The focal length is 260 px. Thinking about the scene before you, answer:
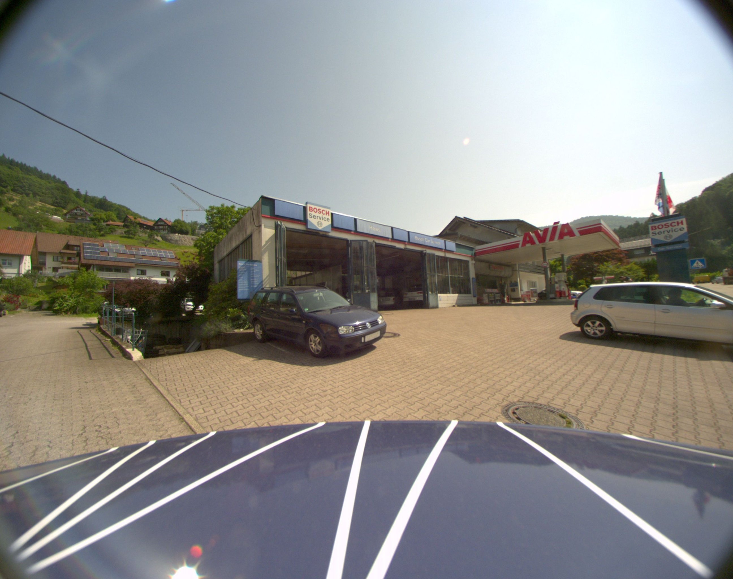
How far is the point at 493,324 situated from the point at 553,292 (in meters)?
12.5

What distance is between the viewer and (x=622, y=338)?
6188 millimetres

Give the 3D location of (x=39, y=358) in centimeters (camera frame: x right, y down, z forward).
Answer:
(-868, 176, 681)

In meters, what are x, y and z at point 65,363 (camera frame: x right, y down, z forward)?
(-7.42, 1.74, 6.31)

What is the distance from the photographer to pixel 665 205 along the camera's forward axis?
13995 mm

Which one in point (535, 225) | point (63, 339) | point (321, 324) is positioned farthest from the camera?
point (535, 225)

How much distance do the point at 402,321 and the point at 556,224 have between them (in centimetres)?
1341

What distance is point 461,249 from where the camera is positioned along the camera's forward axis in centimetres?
1974

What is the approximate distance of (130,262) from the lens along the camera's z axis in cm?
5180

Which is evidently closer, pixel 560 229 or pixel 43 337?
pixel 43 337

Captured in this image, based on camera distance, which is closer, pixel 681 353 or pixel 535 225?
pixel 681 353

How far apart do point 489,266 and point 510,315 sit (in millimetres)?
11625

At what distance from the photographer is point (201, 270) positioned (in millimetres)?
15592

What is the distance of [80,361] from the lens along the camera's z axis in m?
6.46

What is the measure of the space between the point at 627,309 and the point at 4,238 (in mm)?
80642

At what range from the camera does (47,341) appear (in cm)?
964

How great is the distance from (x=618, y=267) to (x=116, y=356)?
51.2 metres

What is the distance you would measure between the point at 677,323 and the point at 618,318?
3.02ft

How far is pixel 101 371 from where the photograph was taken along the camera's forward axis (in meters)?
5.50

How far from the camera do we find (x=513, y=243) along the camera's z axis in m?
18.8

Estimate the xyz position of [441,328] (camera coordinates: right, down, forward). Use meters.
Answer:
(2.62, 1.28, 9.13)

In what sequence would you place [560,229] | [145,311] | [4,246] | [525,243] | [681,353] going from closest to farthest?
[681,353]
[145,311]
[560,229]
[525,243]
[4,246]

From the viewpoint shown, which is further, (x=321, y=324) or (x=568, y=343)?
(x=568, y=343)
